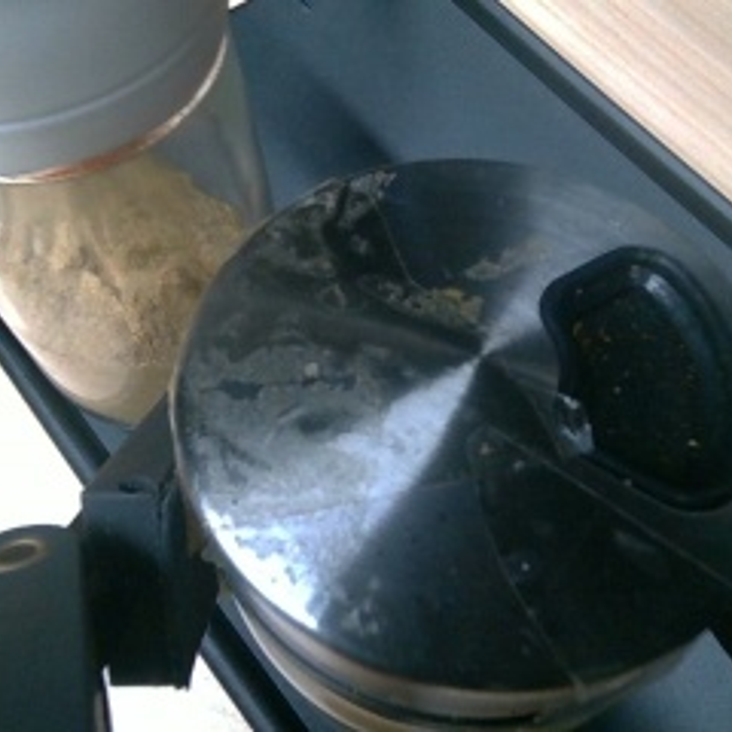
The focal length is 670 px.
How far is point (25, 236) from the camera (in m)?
0.116
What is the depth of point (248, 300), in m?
0.076
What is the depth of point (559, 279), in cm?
7.6
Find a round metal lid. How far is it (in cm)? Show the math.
Position in the image: (486, 425)
Edges: (275, 220), (674, 648)
Span in the image = √((674 − 275)² + (648 − 220)²) = 585 px
Real span ≈ 6.2 cm
Depth = focal length × real span ÷ span in the image = 670 × 6.2 ÷ 585 = 7.1 cm
